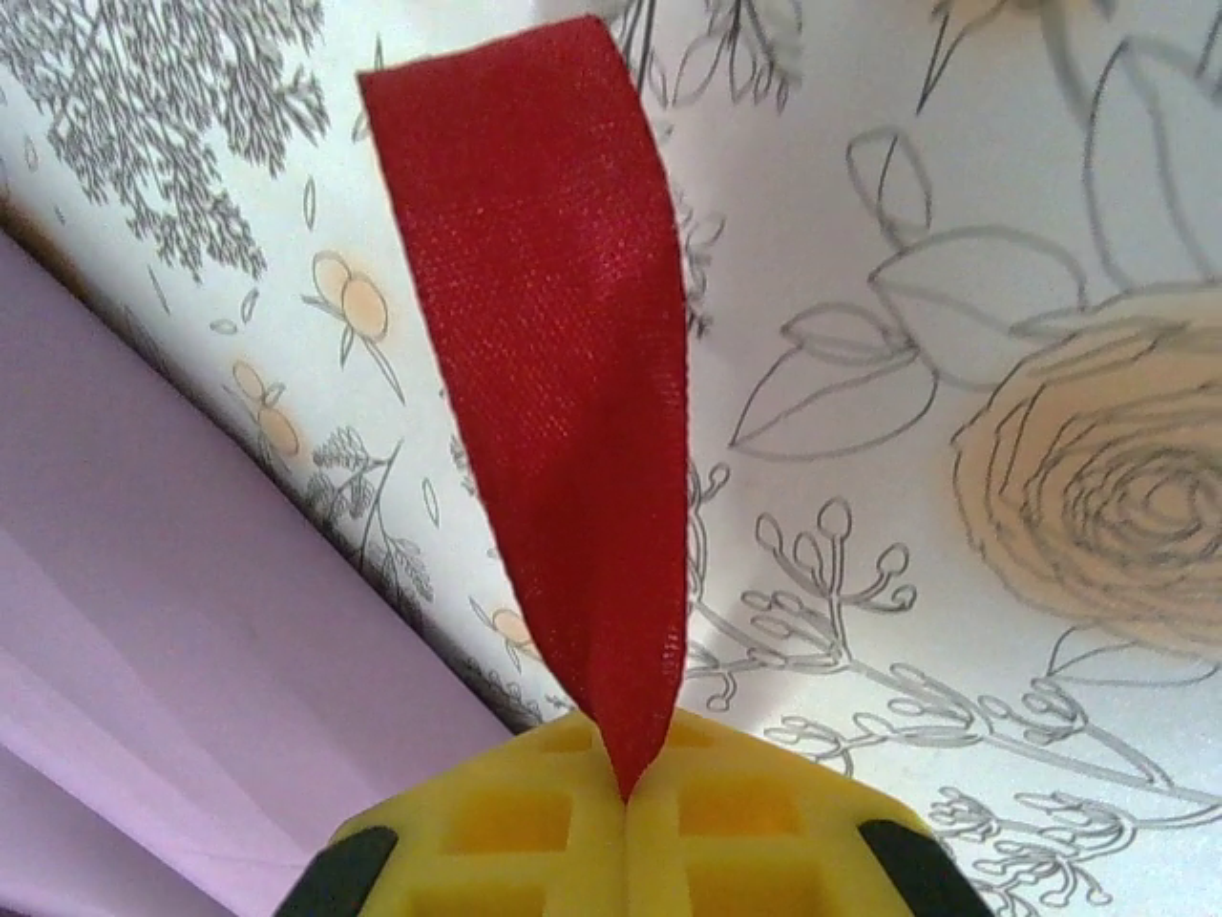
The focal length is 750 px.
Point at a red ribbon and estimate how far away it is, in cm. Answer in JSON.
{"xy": [524, 172], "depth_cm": 5.7}
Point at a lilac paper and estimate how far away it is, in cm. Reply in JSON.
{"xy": [205, 677], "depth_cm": 12.7}
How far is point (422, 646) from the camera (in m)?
0.156
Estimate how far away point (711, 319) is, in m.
0.084
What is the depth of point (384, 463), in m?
0.134
